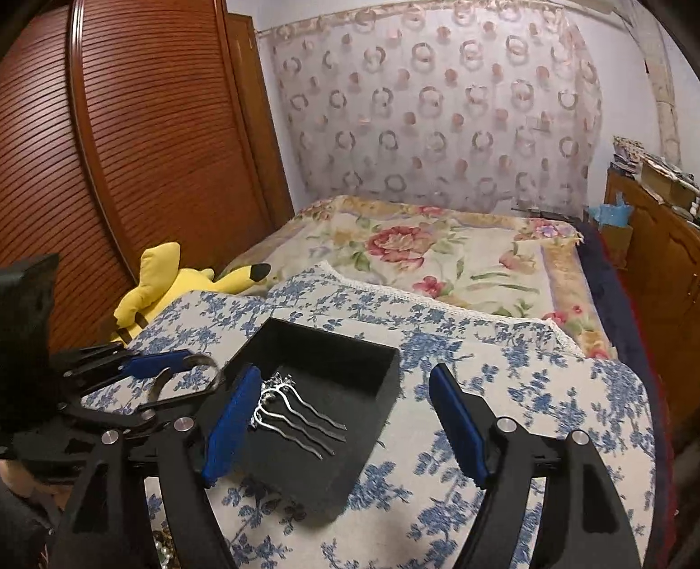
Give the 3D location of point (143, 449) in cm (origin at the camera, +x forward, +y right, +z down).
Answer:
(5.9, -6.7, 5.3)

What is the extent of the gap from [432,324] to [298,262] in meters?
0.523

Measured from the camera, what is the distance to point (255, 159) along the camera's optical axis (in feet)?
3.808

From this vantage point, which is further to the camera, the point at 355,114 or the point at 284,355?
the point at 355,114

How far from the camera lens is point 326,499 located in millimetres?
122

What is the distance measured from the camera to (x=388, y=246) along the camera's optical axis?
3.380 feet

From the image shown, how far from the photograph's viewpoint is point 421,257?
0.936 meters

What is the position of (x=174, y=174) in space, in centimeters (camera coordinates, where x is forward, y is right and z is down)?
(79.9, -62.4, -40.4)

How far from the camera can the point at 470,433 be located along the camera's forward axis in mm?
72

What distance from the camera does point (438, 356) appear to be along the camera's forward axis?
255 millimetres

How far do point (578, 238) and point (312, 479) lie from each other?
1.234 metres

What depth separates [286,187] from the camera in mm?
2212

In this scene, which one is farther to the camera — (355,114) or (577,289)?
(355,114)

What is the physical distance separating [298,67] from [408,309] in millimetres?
1987

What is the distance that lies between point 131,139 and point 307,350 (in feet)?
3.022

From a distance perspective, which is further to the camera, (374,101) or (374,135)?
(374,135)

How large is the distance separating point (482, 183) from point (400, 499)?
76.93 inches

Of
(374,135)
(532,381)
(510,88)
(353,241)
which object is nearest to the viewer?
(532,381)

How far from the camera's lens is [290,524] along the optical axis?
5.65 inches

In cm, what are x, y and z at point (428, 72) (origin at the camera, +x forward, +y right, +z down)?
(136.5, 50.9, -138.2)

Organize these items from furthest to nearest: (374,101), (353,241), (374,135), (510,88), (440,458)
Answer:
(374,135), (374,101), (510,88), (353,241), (440,458)

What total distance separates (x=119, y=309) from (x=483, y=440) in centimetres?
69.1

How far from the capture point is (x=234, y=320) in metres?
0.354
